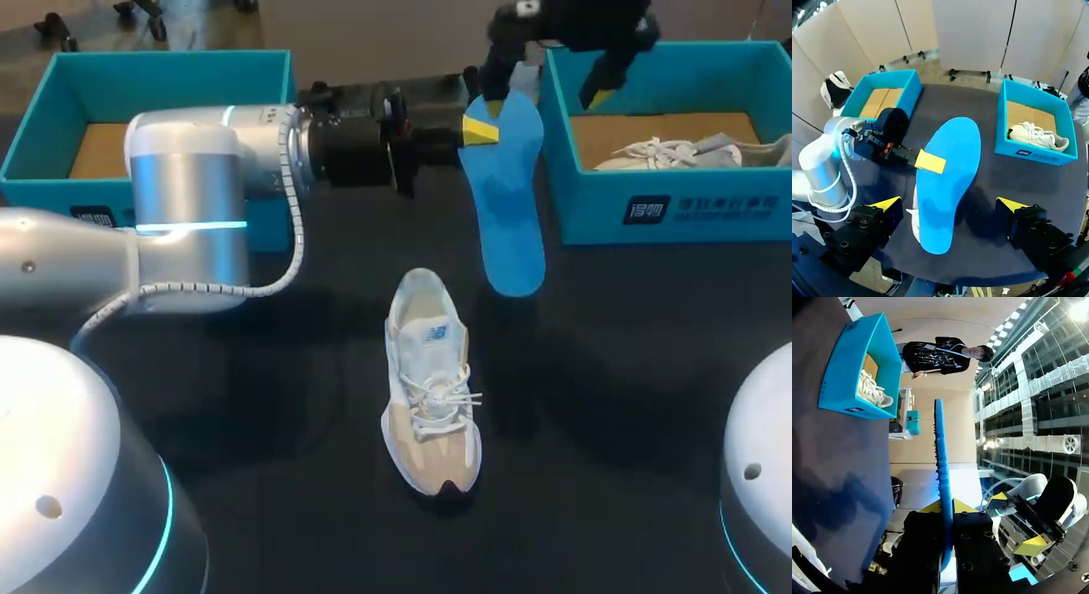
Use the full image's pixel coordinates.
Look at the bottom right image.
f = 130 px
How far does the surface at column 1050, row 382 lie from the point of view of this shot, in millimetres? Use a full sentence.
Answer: The surface at column 1050, row 382 has a depth from the camera of 2404 millimetres.
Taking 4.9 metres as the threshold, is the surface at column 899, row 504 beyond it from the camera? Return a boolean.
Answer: false
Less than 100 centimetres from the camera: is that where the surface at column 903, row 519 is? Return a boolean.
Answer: false
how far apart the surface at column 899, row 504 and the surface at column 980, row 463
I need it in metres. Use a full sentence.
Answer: The real-world distance between the surface at column 899, row 504 and the surface at column 980, row 463 is approximately 5.544 metres.
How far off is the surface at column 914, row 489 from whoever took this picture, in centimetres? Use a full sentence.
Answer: The camera sees the surface at column 914, row 489 at a depth of 212.4 centimetres.
